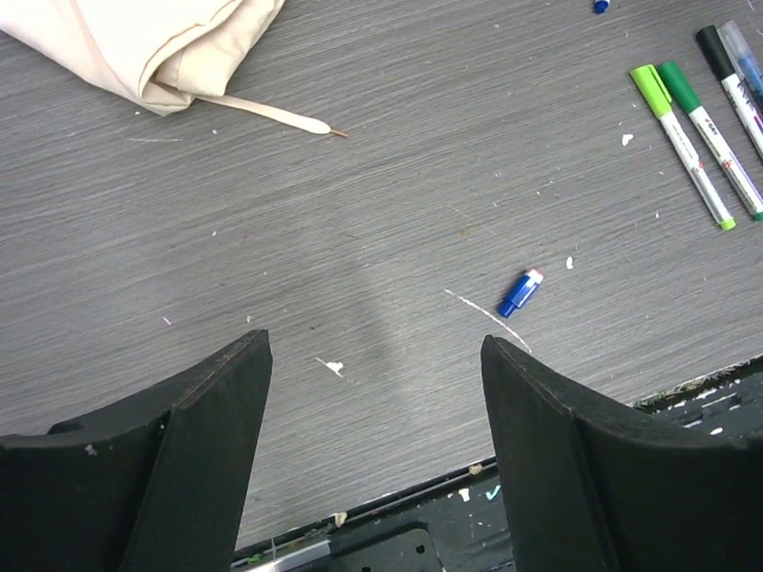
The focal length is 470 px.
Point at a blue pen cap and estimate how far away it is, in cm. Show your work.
Pixel: (526, 286)
Endpoints: (501, 315), (539, 272)
Size in pixels = sqrt((539 - 501)**2 + (315 - 272)**2) = 57 px
Actual size ~ 4.1 cm
Depth = focal length * actual size / size in pixels = 470 * 4.1 / 57 = 33.8 cm
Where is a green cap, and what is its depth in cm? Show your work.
Pixel: (645, 76)
Endpoints: (640, 66), (665, 112)
Size in pixels = sqrt((665 - 640)**2 + (112 - 66)**2) = 52 px
Actual size ~ 3.9 cm
Depth = focal length * actual size / size in pixels = 470 * 3.9 / 52 = 35.2 cm
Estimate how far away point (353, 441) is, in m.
0.332
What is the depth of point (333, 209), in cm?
33.6
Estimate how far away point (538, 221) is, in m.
0.347
